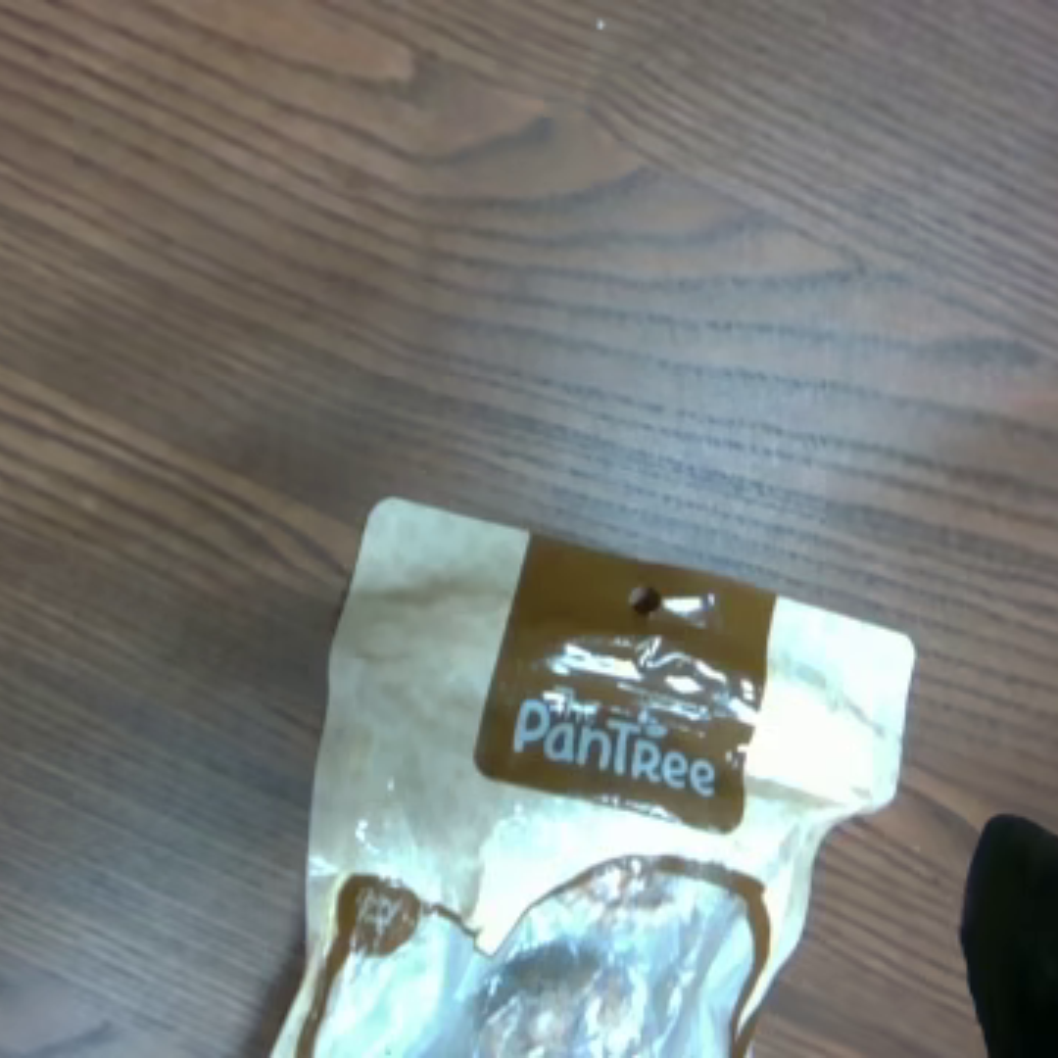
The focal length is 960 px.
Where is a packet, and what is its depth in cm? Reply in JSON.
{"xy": [615, 721], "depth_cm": 24.8}
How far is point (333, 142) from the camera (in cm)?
25.5
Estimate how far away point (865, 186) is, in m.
0.256
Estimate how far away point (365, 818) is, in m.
0.260
